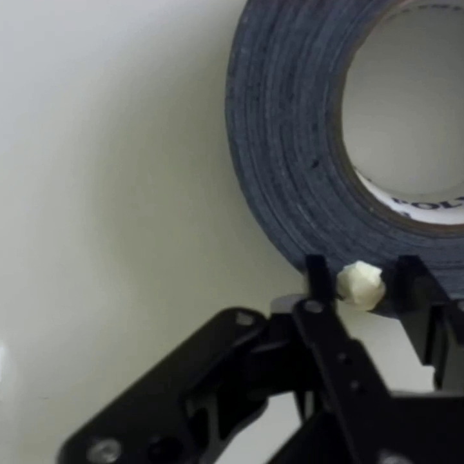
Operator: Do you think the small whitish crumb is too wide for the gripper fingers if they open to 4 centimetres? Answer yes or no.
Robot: no
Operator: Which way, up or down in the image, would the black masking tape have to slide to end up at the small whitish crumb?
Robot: down
